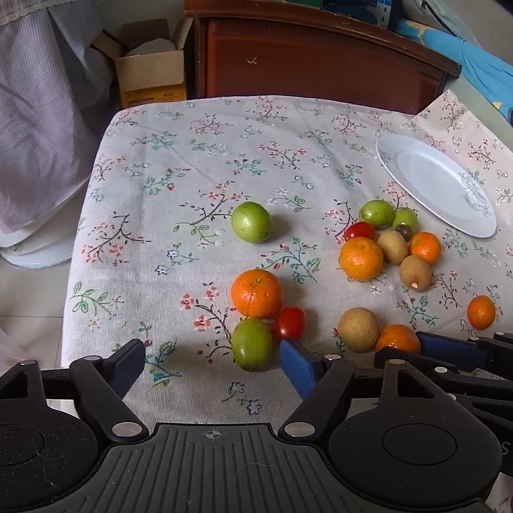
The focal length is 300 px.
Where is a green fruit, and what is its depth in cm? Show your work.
Pixel: (251, 221)
Endpoints: (236, 207), (267, 238)
Apparent size = √((267 - 236)² + (238 - 207)²) = 44 px
Actual size ≈ 3.3 cm
Distance from the camera = focal length × actual size / apparent size = 300 × 3.3 / 44 = 22.5 cm
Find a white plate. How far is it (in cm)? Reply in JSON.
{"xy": [431, 177], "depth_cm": 30.4}
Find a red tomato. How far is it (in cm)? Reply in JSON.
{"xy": [289, 326], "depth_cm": 17.0}
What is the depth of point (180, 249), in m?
0.221
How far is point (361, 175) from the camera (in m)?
0.294
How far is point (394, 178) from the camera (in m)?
0.274
